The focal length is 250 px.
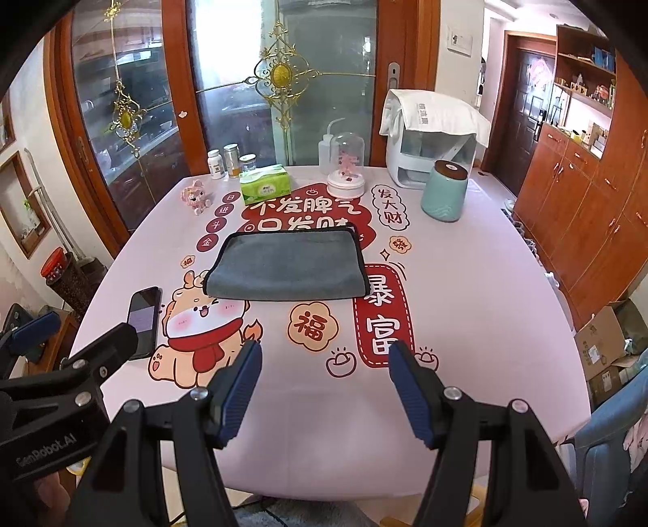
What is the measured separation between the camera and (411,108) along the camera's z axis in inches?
19.38

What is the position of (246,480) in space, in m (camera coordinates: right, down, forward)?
(-0.103, 0.265, 0.234)

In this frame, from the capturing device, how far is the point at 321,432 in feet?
0.935

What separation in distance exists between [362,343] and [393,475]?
0.208 m

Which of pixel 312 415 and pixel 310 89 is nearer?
pixel 312 415

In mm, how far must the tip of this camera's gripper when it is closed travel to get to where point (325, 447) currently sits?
232

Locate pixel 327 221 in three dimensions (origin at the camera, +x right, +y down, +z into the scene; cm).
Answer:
(0.5, -13.4, 57.6)

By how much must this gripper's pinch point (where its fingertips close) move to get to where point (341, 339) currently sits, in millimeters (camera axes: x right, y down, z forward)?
(25, 58, 250)

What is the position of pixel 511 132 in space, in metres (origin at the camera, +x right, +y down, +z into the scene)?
(2.313, -1.813, 2.008)

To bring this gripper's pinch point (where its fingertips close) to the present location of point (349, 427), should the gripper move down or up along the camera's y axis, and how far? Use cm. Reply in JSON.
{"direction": "down", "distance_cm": 16.3}

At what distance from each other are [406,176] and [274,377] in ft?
2.139

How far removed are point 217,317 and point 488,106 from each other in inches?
139.81

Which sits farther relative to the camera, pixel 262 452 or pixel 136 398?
pixel 136 398

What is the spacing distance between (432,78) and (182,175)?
3.363ft

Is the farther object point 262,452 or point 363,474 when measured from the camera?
point 262,452

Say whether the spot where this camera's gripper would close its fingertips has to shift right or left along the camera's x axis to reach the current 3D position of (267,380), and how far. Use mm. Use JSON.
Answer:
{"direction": "left", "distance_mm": 85}

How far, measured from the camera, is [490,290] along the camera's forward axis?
1.427ft

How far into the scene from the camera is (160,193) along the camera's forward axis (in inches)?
36.31

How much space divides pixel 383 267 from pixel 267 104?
65.7 cm

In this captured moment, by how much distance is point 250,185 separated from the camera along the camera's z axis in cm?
59.4

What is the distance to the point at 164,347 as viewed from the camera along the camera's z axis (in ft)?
1.181

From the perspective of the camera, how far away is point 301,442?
275mm

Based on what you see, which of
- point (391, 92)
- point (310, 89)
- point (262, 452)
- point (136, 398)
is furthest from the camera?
point (310, 89)

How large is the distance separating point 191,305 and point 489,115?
3.540 metres

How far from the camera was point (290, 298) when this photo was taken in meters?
0.422

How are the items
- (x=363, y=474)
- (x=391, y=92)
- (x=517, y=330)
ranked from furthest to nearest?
1. (x=391, y=92)
2. (x=517, y=330)
3. (x=363, y=474)

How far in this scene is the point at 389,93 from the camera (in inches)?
21.97
